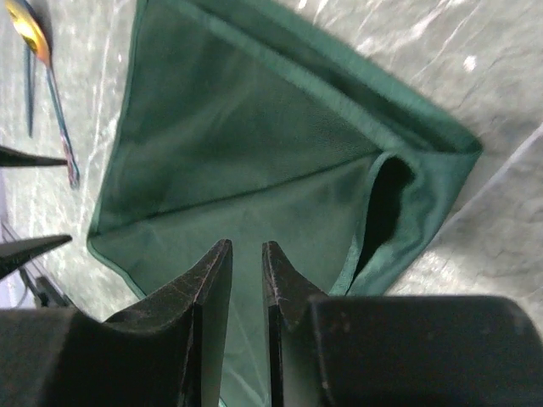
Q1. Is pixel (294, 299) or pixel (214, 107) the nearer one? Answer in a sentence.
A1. Looking at pixel (294, 299) and pixel (214, 107), the camera sits closer to pixel (294, 299).

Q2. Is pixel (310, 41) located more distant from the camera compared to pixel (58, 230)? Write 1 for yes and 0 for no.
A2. 0

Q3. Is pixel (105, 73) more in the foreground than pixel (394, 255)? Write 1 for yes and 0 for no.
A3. 0

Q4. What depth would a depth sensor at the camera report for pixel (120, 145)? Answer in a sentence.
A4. From the lens, pixel (120, 145) is about 12.5 in away.

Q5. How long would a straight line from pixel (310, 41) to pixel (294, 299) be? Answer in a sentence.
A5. Measured point to point, pixel (310, 41) and pixel (294, 299) are 5.5 in apart.

